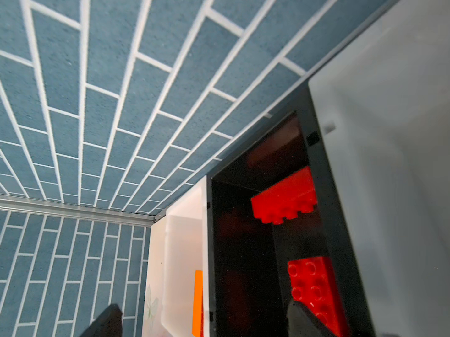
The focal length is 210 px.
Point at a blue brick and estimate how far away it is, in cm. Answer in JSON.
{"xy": [149, 77], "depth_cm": 22.3}
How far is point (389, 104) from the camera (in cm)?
12.6
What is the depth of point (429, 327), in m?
0.079
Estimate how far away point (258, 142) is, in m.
0.165
